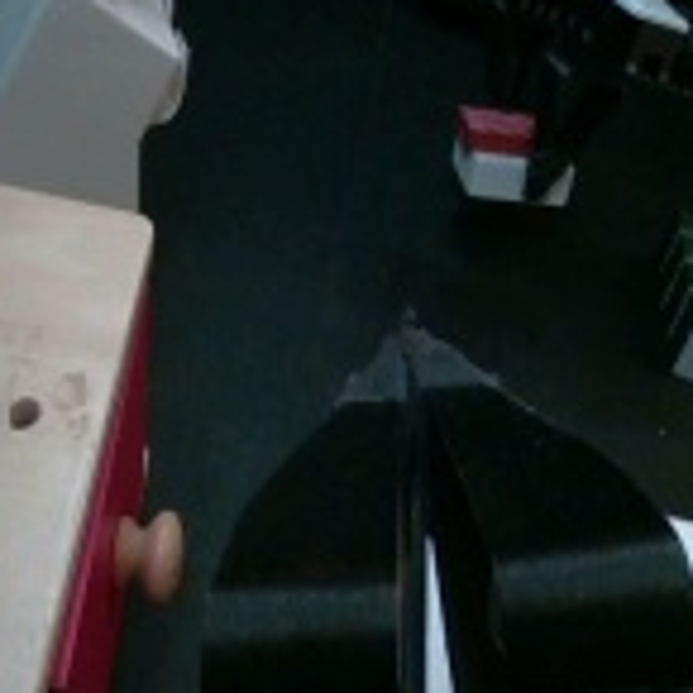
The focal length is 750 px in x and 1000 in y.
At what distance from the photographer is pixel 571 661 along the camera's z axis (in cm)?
6.4

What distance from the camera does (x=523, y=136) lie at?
18.83 inches

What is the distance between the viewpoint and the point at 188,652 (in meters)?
0.331

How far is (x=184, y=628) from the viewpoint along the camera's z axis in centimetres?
33.5
